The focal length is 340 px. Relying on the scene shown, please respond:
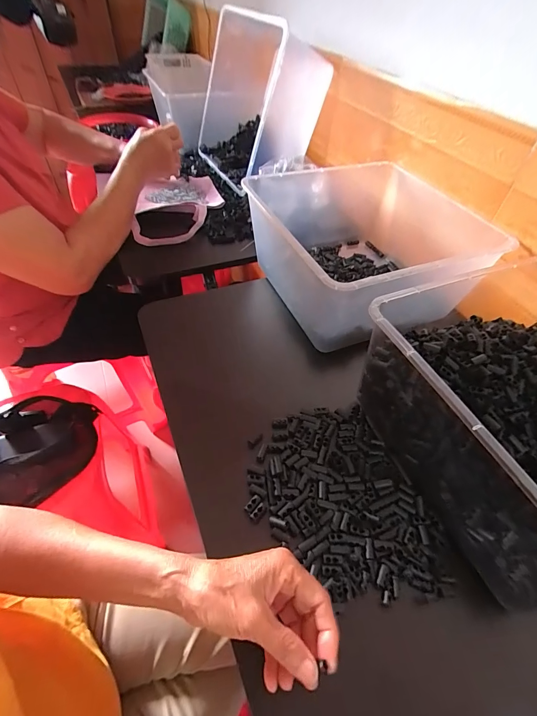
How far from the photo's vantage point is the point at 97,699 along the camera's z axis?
30.0 cm

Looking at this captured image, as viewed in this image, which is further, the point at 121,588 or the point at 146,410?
the point at 146,410

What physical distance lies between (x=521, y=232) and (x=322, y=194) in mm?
340

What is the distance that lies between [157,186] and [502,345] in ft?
2.56

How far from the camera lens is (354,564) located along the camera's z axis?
1.029 feet

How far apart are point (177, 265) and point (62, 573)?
49.0cm

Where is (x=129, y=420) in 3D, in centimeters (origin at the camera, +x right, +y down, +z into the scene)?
(-45.9, 20.7, 111.7)

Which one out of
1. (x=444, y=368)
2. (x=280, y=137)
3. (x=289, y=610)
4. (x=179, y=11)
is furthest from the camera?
(x=179, y=11)

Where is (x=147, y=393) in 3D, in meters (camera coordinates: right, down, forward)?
(-0.419, 0.123, 1.175)

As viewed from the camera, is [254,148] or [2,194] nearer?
[2,194]

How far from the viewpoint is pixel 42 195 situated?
26.01 inches

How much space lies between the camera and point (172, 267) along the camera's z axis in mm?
617

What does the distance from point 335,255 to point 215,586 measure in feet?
1.92

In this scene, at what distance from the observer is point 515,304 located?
49.0 centimetres

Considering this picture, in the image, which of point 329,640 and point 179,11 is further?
point 179,11

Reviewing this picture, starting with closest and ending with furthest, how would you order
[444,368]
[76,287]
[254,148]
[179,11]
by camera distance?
[444,368], [76,287], [254,148], [179,11]

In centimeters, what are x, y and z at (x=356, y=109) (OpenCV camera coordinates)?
(17.9, -50.4, 68.7)

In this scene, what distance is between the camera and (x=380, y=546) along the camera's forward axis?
0.32 m

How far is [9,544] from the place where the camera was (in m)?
0.28

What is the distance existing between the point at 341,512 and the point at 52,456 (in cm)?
53.9

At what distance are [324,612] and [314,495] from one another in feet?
0.36

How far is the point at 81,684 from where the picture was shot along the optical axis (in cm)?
30.3

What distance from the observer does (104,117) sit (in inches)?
44.90
